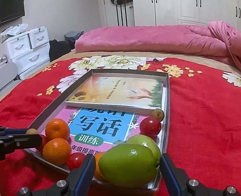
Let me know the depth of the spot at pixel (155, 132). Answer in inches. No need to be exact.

7 in

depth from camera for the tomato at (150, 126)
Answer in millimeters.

189 mm

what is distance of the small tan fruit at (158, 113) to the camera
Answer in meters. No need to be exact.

0.22 m

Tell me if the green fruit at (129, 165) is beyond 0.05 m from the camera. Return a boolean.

true

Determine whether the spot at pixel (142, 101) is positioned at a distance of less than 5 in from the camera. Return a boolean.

false

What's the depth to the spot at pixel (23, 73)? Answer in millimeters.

1144 mm

